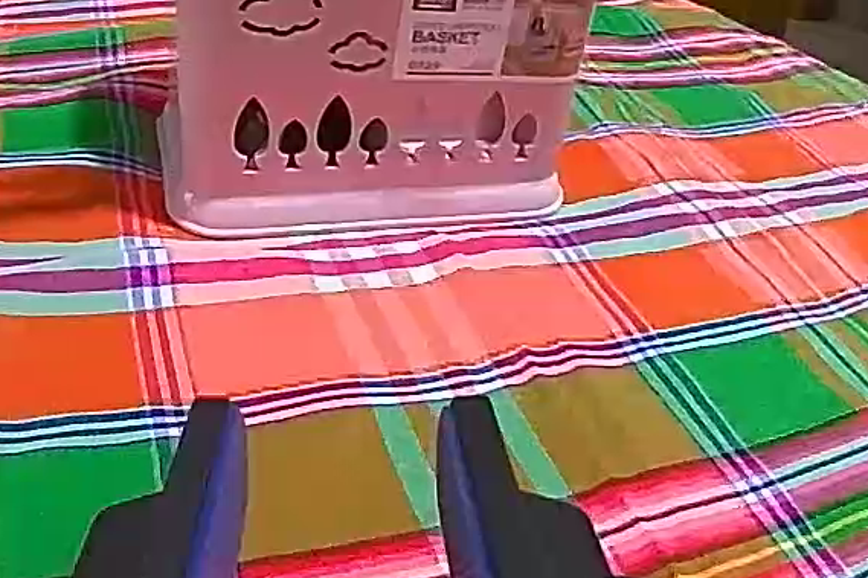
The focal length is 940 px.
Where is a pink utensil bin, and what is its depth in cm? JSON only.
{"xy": [363, 75], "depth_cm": 30.5}
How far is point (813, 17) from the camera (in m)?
3.193
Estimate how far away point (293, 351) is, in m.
0.262
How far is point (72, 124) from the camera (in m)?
0.365
